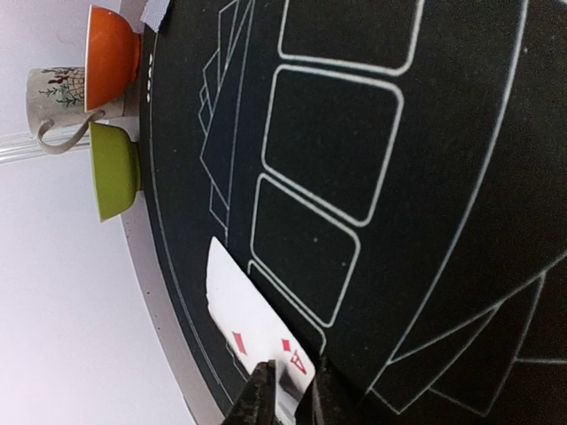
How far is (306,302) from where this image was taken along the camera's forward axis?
0.092 m

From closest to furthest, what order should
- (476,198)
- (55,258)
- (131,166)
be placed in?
(476,198), (131,166), (55,258)

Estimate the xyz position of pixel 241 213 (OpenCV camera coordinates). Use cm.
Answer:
(-2.0, -0.3, 11.5)

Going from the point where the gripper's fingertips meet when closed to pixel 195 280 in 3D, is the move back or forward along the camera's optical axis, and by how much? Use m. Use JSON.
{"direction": "forward", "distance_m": 0.090}

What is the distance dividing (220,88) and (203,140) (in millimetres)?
29

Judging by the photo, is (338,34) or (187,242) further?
(187,242)

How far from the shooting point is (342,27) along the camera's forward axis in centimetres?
6.1

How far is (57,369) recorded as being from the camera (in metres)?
0.355

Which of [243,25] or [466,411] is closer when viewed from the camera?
[466,411]

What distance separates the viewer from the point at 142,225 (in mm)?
335

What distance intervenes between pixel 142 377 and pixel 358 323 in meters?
0.500

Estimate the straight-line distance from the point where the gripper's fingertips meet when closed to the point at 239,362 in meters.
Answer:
0.071

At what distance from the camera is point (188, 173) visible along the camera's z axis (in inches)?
6.18

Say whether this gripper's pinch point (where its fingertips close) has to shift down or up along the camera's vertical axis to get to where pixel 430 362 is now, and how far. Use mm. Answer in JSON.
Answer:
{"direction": "up", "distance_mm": 20}

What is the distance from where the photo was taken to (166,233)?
0.219 m

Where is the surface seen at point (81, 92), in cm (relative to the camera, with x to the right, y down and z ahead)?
(-27.1, -16.6, 29.4)

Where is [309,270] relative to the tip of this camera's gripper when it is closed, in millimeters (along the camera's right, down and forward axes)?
(4, -38, -5)

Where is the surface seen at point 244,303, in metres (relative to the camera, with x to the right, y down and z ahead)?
(-0.021, 0.035, 0.124)

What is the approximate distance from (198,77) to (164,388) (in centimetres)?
49.3

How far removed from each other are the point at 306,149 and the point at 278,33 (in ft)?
0.127

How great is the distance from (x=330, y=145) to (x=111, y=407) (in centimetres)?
53.8

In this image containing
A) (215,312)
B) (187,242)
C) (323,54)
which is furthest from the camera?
(187,242)

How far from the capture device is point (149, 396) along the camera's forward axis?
1.329 ft

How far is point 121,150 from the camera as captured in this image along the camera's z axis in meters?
0.258

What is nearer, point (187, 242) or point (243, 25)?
point (243, 25)

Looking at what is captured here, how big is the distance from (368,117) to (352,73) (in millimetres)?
11

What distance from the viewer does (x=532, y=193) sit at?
0.124 ft
